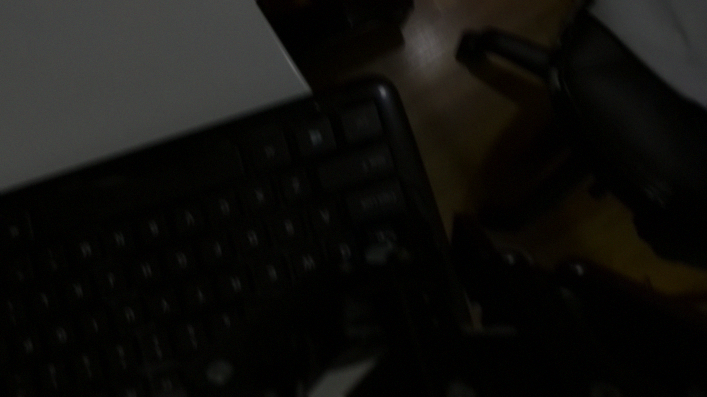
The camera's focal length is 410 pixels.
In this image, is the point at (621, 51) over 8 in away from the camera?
Yes

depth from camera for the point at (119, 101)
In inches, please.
8.8 in

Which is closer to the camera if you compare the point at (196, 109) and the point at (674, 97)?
The point at (196, 109)

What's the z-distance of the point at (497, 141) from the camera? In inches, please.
37.2 in

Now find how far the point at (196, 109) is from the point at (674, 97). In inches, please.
20.3 in

